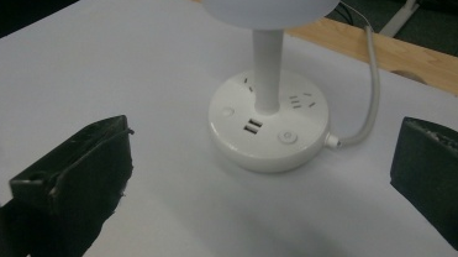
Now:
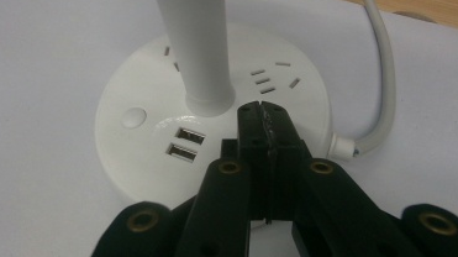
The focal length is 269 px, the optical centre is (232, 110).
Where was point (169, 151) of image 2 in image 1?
[244, 128]
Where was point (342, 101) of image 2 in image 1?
[342, 121]
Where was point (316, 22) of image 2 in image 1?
[336, 72]
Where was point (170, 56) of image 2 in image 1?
[247, 83]
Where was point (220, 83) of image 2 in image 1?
[273, 99]
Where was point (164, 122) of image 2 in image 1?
[242, 115]
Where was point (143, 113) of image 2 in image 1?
[232, 109]
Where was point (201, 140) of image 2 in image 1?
[260, 125]
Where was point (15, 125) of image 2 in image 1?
[157, 110]
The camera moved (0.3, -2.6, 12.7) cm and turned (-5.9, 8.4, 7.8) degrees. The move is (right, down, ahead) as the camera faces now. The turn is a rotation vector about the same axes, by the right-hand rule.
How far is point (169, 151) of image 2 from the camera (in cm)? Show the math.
Same point in image 1: (244, 128)
Lens distortion: small
Without the rotation = (244, 128) rotated by (5.9, -8.4, -7.8) degrees = (205, 101)
Shift in y = 101 - 151 = -50 px
Pixels from centre = 101 - 110 = -9 px
Depth = (focal length · move down - pixels from centre · move ahead) / shift = (269 · (-2.6) - (-9) · 12.7) / (-50) = (-699.4 - (-114.3)) / (-50) = -585.1 / (-50) = 11.7 cm
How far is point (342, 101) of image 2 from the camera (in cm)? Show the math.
Same point in image 1: (342, 121)
Lens distortion: small
Without the rotation = (342, 121) rotated by (5.9, -8.4, -7.8) degrees = (297, 82)
Shift in x = 297 - 342 = -45 px
Pixels from centre = 297 - 232 = 65 px
Depth = (focal length · move right - pixels from centre · move ahead) / shift = (269 · 0.3 - 65 · 12.7) / (-45) = (80.7 - 825.5) / (-45) = -744.8 / (-45) = 16.6 cm
